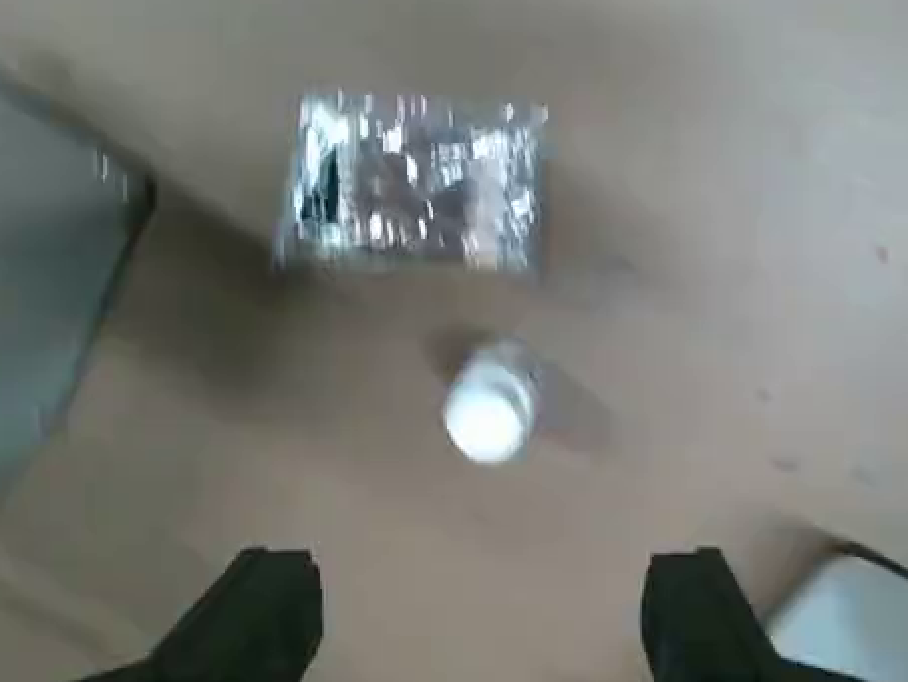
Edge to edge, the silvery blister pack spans 3 inches.
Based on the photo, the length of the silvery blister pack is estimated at 5 inches.
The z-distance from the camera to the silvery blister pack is 13 inches.
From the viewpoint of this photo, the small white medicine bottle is 12 inches away.
